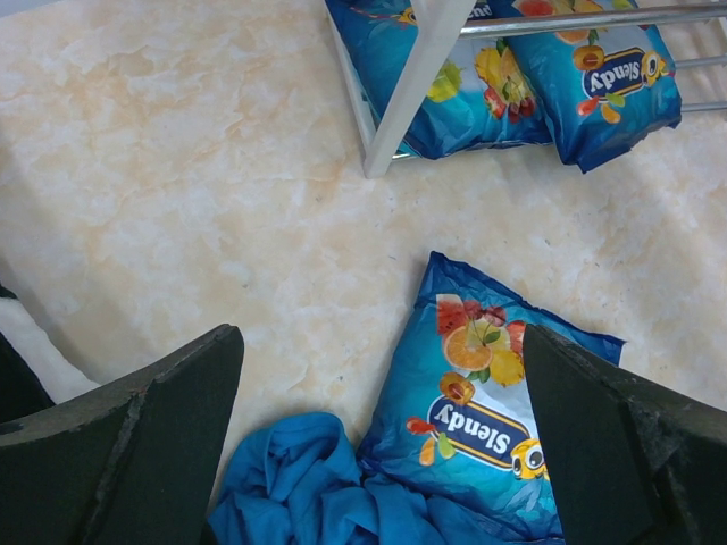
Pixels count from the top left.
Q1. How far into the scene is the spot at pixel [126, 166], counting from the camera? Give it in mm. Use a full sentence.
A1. In camera coordinates, the spot at pixel [126, 166] has a depth of 417 mm.

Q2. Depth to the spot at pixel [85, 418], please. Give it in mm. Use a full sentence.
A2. Along the camera's viewing axis, the spot at pixel [85, 418] is 79 mm out.

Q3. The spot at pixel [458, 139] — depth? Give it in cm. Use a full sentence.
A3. The distance from the camera to the spot at pixel [458, 139] is 40.8 cm.

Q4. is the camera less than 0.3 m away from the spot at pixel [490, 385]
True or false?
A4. false

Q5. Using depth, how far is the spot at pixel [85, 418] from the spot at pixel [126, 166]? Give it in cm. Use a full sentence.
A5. distance from the spot at pixel [85, 418] to the spot at pixel [126, 166] is roughly 38.8 cm

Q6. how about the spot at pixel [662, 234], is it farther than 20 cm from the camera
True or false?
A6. true

